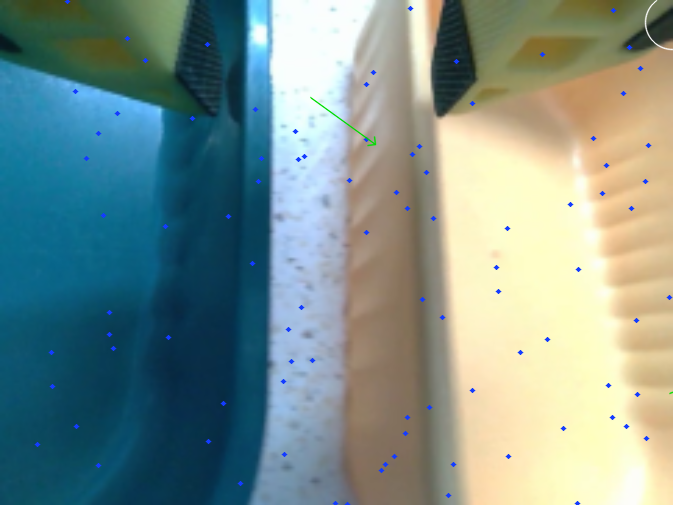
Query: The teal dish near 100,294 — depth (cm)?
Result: 11.5 centimetres.
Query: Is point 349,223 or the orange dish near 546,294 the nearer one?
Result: Point 349,223.
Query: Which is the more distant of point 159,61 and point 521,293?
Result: Point 521,293.
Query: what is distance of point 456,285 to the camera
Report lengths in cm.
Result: 17.1 centimetres.
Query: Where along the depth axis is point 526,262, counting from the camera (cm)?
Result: 19.1 centimetres.
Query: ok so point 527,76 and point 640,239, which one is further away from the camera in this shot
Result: Point 640,239.
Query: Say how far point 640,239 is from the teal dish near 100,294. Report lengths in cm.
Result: 22.7 centimetres.
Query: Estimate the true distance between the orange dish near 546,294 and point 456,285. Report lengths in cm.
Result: 5.1 centimetres.
